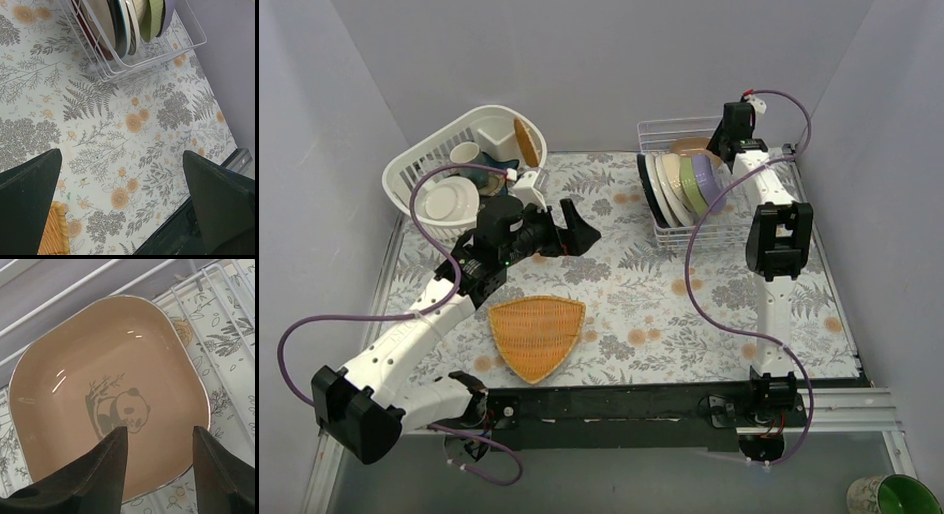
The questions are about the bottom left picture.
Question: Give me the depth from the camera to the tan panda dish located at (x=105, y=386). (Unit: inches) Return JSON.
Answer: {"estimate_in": 10.6}

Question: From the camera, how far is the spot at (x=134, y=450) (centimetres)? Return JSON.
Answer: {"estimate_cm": 25.0}

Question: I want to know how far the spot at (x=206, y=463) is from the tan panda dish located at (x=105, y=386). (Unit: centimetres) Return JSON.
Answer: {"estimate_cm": 17.4}

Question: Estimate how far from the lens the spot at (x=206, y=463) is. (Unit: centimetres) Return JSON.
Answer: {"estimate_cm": 10.1}

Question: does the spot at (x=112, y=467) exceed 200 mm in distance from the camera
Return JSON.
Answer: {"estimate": false}

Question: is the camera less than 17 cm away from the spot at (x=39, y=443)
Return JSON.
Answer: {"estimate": false}

